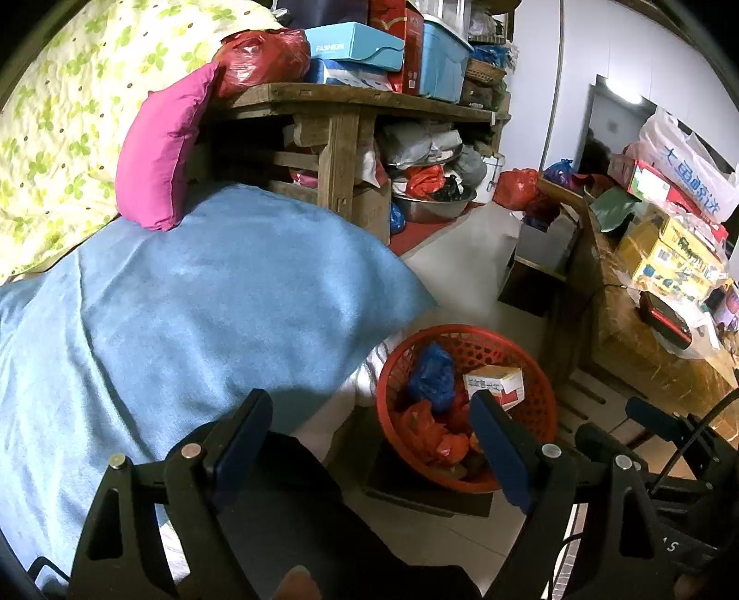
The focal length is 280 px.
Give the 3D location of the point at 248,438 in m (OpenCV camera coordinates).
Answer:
(-0.041, 0.041, 0.084)

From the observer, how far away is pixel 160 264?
1.224ft

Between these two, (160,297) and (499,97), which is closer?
(160,297)

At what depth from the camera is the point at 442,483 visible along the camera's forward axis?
0.806ft

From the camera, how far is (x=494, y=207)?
1720 mm

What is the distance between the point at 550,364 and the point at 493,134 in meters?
1.772

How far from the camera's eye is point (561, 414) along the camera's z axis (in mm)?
422

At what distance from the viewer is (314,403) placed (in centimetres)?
29.5

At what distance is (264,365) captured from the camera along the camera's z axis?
10.76 inches

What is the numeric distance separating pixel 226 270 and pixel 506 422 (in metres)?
0.382

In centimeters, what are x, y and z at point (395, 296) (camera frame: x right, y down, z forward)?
(3.6, -2.9, 39.3)

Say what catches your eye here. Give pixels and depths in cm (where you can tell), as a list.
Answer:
- blue bag (432, 376): 35.9 cm
- pink pillow (161, 153): 37.2 cm
- red mesh basket (542, 406)
- wooden table (342, 97): 48.7 cm
- blue blanket (208, 300): 31.5 cm

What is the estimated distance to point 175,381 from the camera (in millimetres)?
234

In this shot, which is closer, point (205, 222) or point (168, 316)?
point (168, 316)

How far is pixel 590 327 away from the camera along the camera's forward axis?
1.178 ft

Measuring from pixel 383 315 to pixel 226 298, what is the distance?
205mm

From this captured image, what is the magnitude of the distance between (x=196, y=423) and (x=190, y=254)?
0.978 ft

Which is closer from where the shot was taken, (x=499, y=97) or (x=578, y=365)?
(x=578, y=365)
